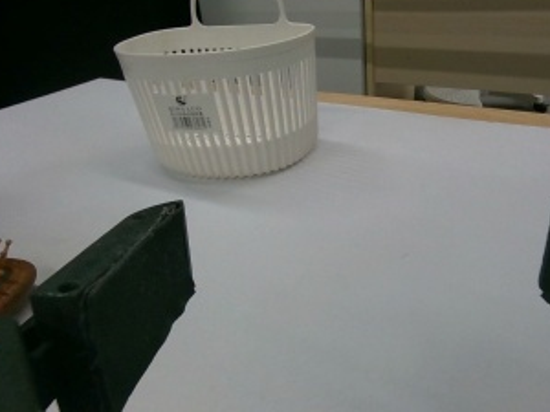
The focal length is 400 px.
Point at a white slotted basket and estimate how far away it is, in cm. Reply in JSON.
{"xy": [226, 110], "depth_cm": 28.6}
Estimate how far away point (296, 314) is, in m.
0.197
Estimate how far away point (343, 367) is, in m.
0.170
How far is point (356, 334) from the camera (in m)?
0.184
